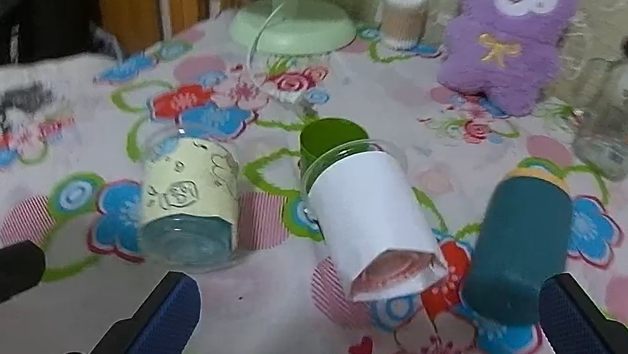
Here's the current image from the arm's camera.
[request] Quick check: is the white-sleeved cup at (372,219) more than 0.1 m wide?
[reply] no
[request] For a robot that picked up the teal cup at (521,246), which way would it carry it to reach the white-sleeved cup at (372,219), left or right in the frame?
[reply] left
